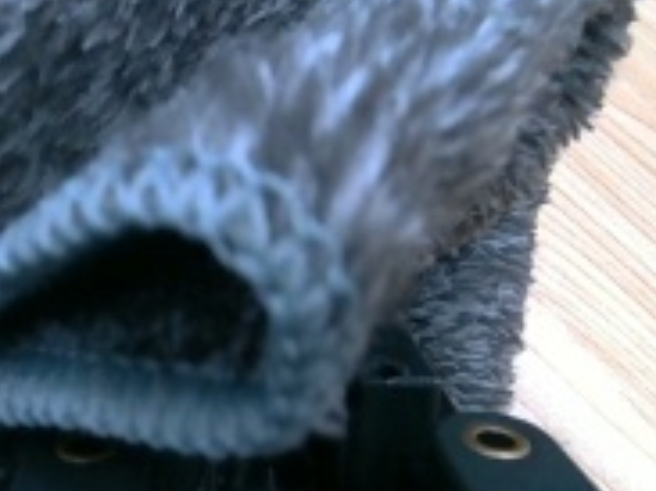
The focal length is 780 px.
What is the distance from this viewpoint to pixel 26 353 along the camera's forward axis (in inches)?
2.73

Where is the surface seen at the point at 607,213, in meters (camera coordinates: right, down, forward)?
(0.088, -0.010, 0.272)

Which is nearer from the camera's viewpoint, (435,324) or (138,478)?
(138,478)

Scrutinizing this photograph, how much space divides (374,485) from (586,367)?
0.547ft

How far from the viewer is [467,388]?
0.112 metres

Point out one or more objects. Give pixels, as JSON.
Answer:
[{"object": "bunched cloth", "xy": [195, 134]}]

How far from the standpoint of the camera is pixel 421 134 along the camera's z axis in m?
0.069

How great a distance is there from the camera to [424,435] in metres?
0.076

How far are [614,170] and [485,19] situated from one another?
227 millimetres

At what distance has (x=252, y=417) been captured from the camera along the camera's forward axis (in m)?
0.063

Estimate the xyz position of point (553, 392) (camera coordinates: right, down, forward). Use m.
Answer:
(0.059, 0.040, 0.223)

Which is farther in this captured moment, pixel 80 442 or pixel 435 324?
pixel 435 324

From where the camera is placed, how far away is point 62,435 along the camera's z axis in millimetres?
69

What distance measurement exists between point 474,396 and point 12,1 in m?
0.080

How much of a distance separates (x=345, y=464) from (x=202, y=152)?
0.113 ft

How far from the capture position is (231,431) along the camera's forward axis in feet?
0.208

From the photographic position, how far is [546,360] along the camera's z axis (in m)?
0.229
